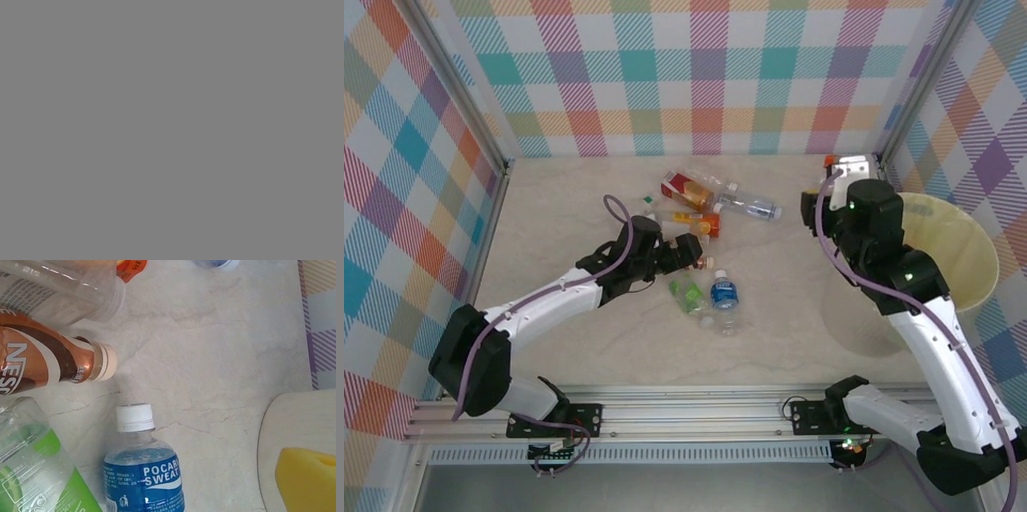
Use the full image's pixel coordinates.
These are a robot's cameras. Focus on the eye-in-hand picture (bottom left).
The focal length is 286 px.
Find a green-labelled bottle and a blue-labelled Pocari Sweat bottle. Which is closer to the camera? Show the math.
Green-labelled bottle: pixel (41, 494), depth ≈ 16.0 cm
Blue-labelled Pocari Sweat bottle: pixel (142, 486), depth ≈ 20.5 cm
Depths: 16.0 < 20.5
Closer: green-labelled bottle
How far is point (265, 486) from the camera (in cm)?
39.2
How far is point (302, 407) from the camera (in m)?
0.40
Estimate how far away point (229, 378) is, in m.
0.39
